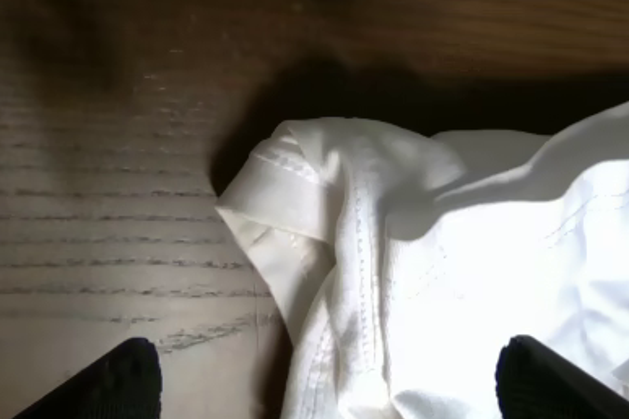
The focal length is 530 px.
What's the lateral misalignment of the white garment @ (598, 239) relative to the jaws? right by 9.3 cm
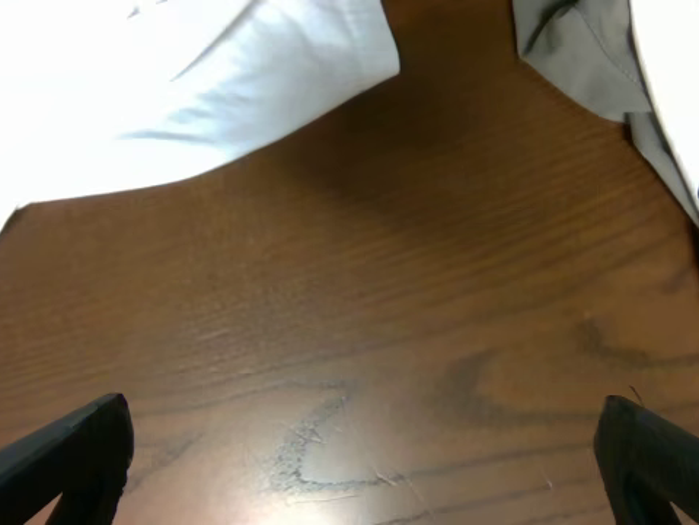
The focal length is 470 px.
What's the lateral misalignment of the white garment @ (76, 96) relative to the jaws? left by 15.2 cm
